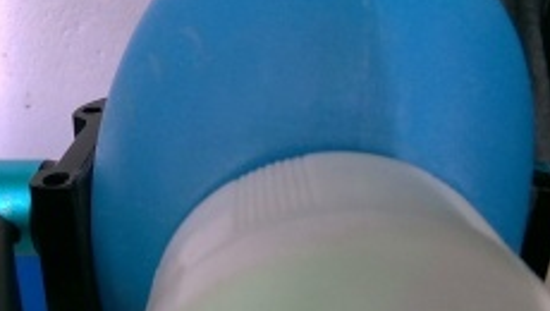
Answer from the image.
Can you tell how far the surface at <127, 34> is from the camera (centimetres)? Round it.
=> 28 cm
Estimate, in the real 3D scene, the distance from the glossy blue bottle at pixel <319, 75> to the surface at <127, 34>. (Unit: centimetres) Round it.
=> 22 cm
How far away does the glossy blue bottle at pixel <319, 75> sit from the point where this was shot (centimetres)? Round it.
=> 8 cm
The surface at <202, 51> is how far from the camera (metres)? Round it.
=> 0.08 m
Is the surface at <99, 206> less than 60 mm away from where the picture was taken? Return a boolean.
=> false
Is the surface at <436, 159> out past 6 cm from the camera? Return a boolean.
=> true
